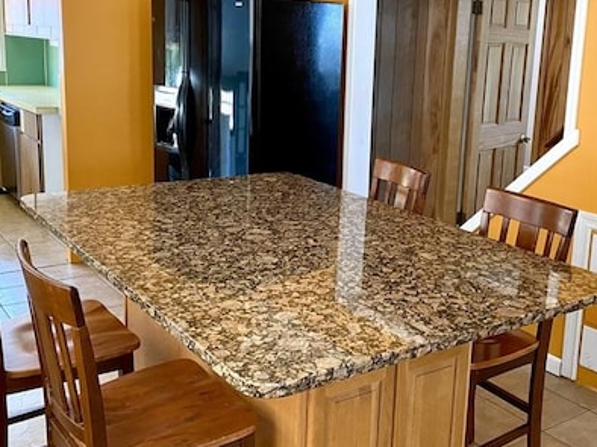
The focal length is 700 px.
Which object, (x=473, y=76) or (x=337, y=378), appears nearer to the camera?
(x=337, y=378)

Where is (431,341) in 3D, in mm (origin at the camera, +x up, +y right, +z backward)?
(-246, 278, -1474)

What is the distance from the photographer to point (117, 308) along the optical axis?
3.97 m

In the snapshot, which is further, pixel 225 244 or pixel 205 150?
pixel 205 150

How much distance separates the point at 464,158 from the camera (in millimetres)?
4743

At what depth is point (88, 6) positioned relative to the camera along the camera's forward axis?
434cm

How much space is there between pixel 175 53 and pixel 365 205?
204cm

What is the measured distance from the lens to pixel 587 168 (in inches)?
120

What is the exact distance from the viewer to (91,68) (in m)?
4.44

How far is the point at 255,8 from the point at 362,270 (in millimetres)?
2531

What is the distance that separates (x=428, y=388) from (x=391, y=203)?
1.11 meters

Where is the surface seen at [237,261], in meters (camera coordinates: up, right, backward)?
(-0.10, -0.17, -1.92)

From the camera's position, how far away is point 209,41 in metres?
3.95

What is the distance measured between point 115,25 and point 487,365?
3.37 metres

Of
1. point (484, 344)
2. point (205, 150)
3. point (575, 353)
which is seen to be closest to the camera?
point (484, 344)

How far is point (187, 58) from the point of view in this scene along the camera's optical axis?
405 centimetres

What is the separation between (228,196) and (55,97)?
3495 mm

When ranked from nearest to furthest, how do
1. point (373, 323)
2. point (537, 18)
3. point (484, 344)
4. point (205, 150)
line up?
point (373, 323) → point (484, 344) → point (205, 150) → point (537, 18)

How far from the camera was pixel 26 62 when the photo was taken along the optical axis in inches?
261

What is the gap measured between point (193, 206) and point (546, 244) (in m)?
1.21

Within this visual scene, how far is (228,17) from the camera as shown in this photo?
154 inches

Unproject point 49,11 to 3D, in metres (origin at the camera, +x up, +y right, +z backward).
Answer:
(1.41, -1.65, -4.62)

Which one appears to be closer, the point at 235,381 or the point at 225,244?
the point at 235,381
